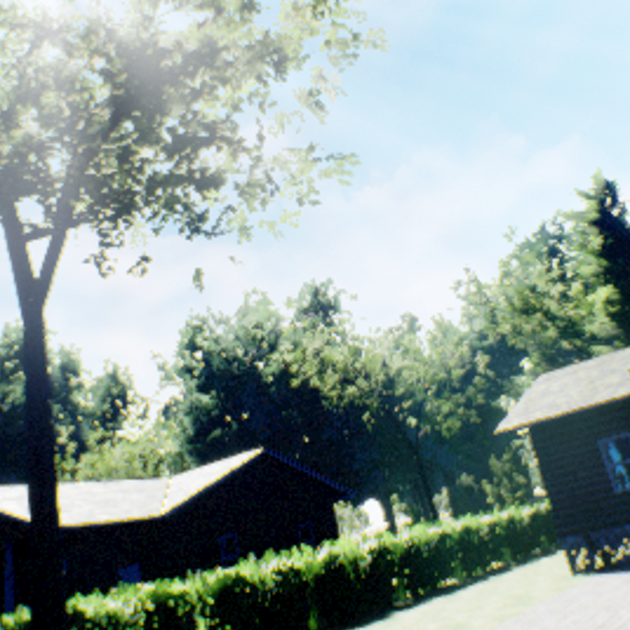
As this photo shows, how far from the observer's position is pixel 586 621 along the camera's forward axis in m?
14.0

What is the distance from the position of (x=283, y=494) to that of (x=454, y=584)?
7.90 meters

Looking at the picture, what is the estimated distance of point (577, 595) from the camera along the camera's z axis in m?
18.1

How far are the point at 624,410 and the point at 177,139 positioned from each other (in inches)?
615

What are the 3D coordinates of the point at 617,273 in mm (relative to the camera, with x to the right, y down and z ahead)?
(22882, -3286, 56085)

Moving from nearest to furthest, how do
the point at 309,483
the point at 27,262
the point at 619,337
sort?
the point at 27,262, the point at 309,483, the point at 619,337

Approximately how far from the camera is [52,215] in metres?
15.8

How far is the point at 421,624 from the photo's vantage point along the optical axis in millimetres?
19785

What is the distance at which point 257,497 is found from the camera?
105ft

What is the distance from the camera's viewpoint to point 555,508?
23882mm

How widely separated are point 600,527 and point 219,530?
45.8 feet

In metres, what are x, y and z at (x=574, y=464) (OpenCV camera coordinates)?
(8.08, 4.51, 23.69)

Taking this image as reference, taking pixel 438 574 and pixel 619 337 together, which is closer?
pixel 438 574

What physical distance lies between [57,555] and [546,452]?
49.7ft

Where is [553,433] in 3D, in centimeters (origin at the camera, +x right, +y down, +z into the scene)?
(760, 365, 2418)

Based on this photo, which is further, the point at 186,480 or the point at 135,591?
the point at 186,480

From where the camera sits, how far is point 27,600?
106ft

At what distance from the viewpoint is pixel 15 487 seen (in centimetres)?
2881

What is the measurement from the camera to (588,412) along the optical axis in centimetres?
2361

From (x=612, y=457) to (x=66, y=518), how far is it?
21058 mm

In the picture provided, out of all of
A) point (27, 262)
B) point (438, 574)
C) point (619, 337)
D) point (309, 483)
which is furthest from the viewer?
point (619, 337)

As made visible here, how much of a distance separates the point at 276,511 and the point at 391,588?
675 centimetres
